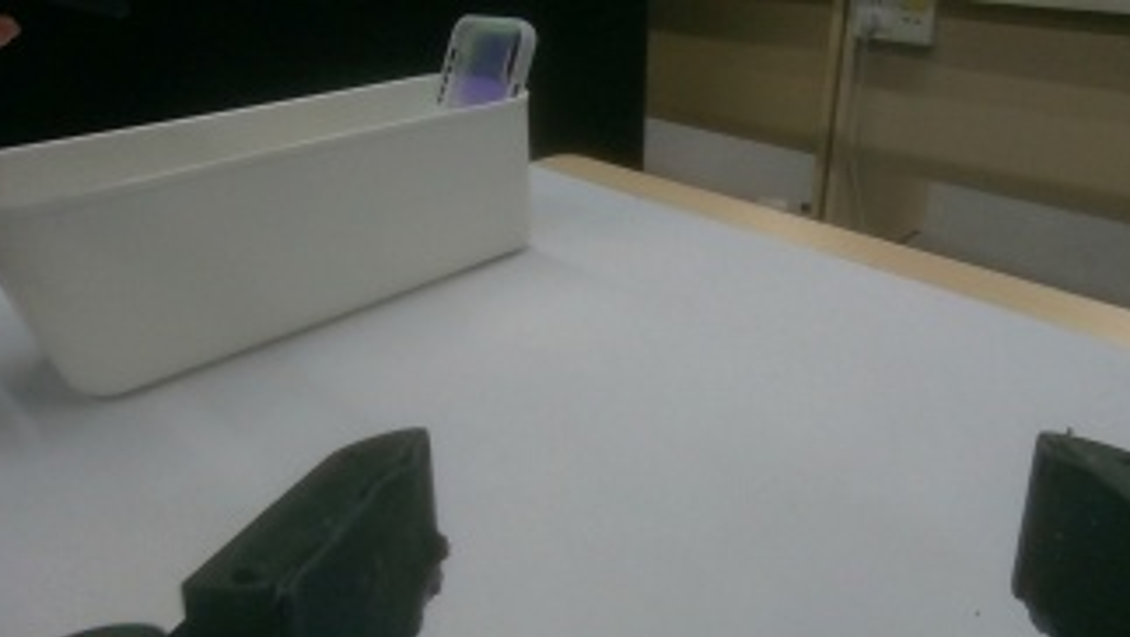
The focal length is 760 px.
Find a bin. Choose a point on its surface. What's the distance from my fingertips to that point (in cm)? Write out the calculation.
Where the fingertips would meet: at (716, 464), depth ~ 11.2 cm
Bin: at (246, 218), depth ~ 35.8 cm
Forward = object depth - fingertip depth = 35.8 - 11.2 = 24.6 cm
Right of the fingertips ~ -20.3 cm
Down from the fingertips ~ -10.2 cm
Total distance = sqrt(forward**2 + right**2 + down**2) = sqrt(24.6**2 + (-20.3)**2 + (-10.2)**2) = 33.5 cm
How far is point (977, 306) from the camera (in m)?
0.430
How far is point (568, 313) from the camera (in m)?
0.418
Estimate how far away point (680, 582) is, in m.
0.260
